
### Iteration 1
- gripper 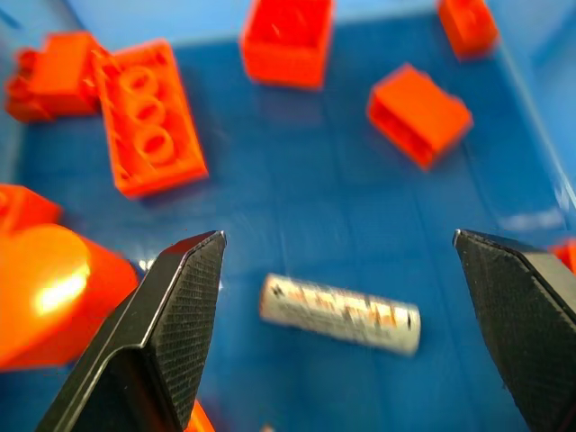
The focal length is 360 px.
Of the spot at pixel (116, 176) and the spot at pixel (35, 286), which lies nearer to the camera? the spot at pixel (35, 286)

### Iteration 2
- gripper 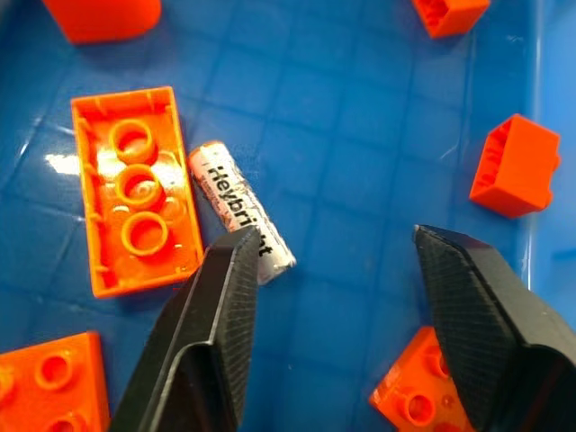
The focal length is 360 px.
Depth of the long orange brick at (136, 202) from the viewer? around 106 millimeters
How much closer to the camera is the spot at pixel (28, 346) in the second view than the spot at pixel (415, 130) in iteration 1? 33 millimeters

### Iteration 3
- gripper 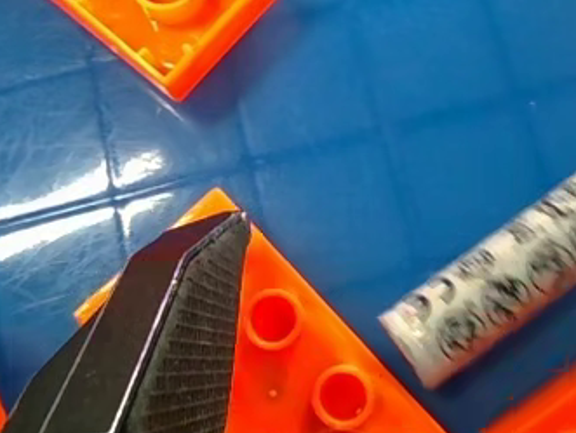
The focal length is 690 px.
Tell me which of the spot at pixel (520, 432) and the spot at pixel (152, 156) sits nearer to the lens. the spot at pixel (520, 432)
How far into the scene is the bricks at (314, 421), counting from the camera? around 108 millimeters
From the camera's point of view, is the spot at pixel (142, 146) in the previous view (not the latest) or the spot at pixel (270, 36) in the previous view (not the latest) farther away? the spot at pixel (270, 36) in the previous view (not the latest)
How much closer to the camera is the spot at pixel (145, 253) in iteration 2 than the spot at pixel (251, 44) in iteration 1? 36 millimeters
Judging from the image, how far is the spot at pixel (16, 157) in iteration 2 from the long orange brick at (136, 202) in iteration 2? around 50 millimeters
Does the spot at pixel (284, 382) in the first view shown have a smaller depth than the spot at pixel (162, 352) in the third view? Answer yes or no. no
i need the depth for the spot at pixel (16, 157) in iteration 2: around 118 millimeters
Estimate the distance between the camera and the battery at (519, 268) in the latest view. around 110 millimeters
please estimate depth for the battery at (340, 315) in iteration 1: around 114 millimeters
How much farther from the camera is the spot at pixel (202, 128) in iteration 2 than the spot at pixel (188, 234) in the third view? 42 millimeters
